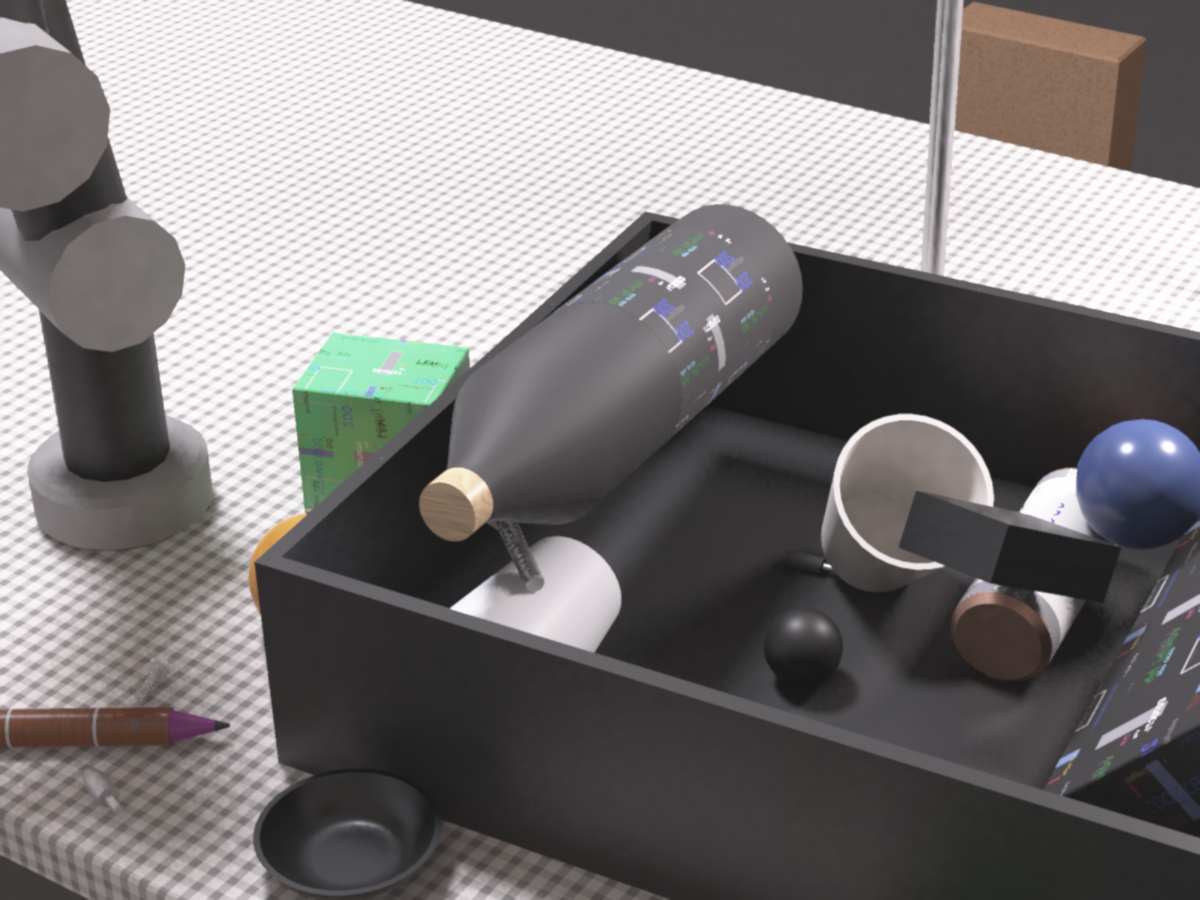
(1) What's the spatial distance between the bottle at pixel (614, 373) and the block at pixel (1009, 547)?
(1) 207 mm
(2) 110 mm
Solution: 1
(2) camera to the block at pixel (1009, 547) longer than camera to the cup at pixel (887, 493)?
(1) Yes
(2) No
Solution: 2
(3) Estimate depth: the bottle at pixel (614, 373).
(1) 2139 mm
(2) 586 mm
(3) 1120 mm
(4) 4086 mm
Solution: 3
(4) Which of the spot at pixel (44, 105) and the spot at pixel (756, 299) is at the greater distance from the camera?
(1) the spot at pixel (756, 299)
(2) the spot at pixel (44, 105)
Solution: 1
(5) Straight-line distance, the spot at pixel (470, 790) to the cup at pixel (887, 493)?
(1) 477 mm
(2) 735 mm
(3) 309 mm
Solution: 3
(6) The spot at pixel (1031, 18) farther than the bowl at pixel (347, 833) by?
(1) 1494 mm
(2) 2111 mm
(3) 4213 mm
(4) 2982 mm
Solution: 2
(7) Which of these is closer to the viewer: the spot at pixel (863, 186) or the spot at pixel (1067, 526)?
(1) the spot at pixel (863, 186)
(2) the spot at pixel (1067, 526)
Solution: 2
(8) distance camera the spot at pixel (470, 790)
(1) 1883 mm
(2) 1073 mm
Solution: 2
